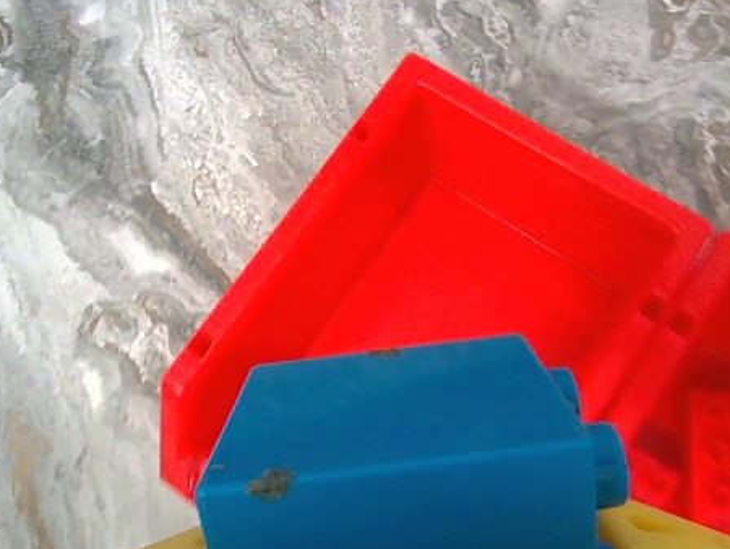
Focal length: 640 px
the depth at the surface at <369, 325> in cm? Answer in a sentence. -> I'd say 27.9 cm.
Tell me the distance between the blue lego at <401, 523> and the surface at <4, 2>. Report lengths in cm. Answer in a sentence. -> I get 39.2 cm.
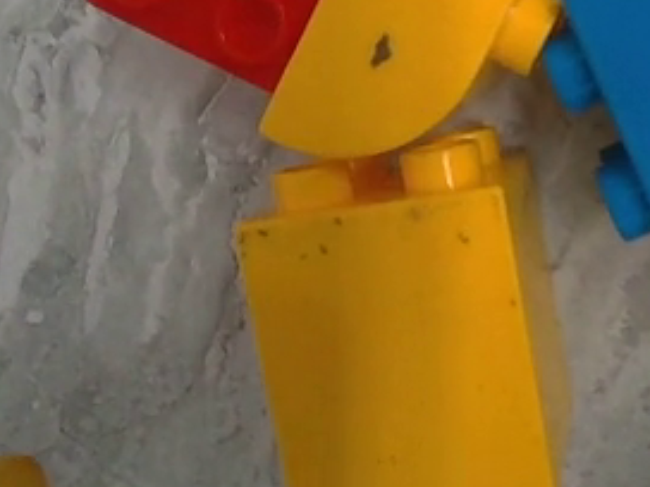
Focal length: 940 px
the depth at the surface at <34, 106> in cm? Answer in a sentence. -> I'd say 15.0 cm.
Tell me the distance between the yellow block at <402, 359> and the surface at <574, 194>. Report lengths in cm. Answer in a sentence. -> I get 3.9 cm.
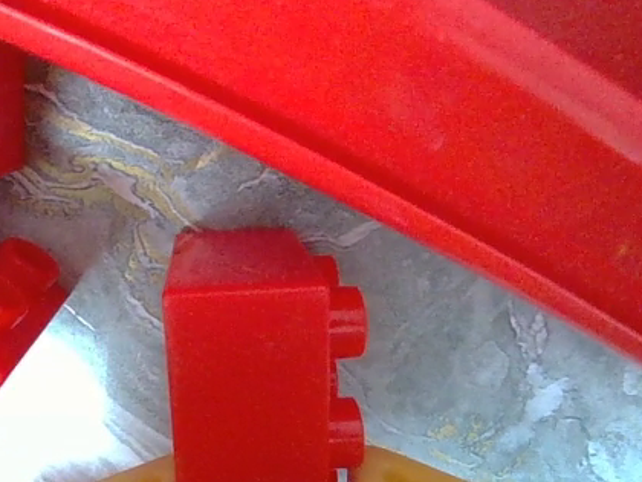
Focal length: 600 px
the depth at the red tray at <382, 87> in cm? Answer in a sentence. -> I'd say 5.3 cm.
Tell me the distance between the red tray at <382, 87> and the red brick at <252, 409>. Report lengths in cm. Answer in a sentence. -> I get 3.9 cm.
